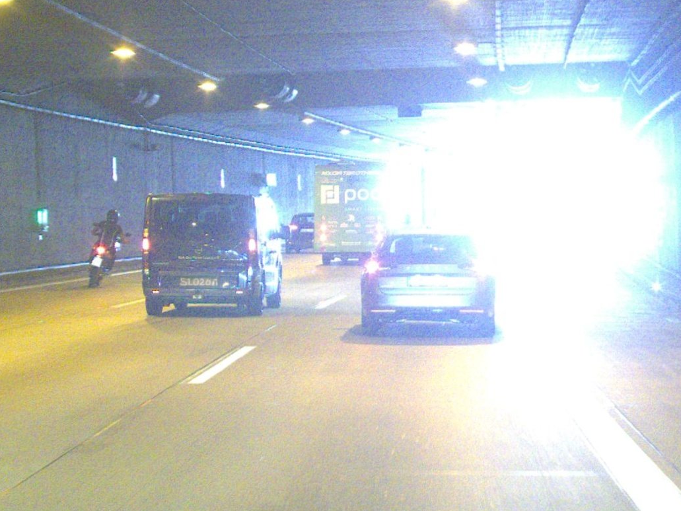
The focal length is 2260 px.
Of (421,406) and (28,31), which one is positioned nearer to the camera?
(421,406)

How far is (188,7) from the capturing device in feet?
123

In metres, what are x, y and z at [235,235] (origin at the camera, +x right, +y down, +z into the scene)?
(-1.60, -0.30, 34.56)

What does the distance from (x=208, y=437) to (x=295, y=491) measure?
3.37m

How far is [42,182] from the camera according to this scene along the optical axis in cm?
5678

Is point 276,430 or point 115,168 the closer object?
point 276,430

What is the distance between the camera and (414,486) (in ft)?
43.0

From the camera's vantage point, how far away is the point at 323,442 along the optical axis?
15539 mm

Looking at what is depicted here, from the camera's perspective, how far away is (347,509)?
12042 mm

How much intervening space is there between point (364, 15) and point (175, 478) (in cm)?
2749

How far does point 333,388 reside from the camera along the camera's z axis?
20.5 meters

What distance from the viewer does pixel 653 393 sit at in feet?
65.3

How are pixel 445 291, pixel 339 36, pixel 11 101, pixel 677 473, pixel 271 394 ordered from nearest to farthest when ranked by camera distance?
1. pixel 677 473
2. pixel 271 394
3. pixel 445 291
4. pixel 339 36
5. pixel 11 101

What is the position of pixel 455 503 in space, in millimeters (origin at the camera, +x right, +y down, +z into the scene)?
(620, 1328, 12197)

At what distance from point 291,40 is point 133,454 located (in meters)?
30.8

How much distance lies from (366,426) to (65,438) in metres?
2.30

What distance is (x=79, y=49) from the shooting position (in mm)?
45394

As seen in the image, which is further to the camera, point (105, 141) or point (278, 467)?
point (105, 141)

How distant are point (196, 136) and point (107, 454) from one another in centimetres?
6462

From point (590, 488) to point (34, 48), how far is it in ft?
108

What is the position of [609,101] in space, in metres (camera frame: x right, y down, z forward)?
(9.07, -5.16, 76.14)

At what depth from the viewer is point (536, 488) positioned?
42.1ft

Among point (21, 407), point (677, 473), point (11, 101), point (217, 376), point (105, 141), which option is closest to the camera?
point (677, 473)
